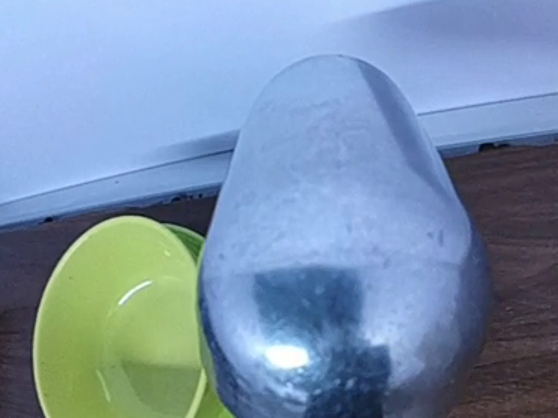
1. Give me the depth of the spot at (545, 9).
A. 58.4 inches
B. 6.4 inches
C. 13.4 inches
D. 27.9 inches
B. 6.4 inches
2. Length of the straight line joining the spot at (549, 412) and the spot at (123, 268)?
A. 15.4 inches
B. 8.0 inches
B. 8.0 inches
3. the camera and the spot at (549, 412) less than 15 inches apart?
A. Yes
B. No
A. Yes
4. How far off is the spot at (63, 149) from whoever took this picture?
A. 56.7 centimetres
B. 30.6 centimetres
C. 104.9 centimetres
B. 30.6 centimetres
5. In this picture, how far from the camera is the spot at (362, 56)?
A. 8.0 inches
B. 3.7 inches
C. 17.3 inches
A. 8.0 inches
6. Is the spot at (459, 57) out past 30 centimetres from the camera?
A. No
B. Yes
A. No
